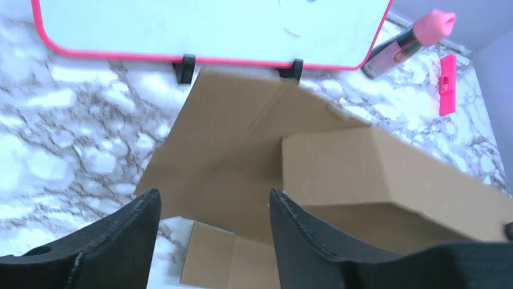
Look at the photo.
<question>How wide is the pink-capped bottle, so I know how far to open the claw? (Unit: centimeters)</question>
<answer>about 3.6 cm</answer>
<question>need distance the whiteboard at (252, 28) to the pink-capped bottle at (429, 30)
(Unit: centimeters)</question>
<answer>about 26.4 cm</answer>
<question>distance from camera to the cardboard at (398, 199)? (Unit: centimeters)</question>
<answer>about 16.1 cm</answer>
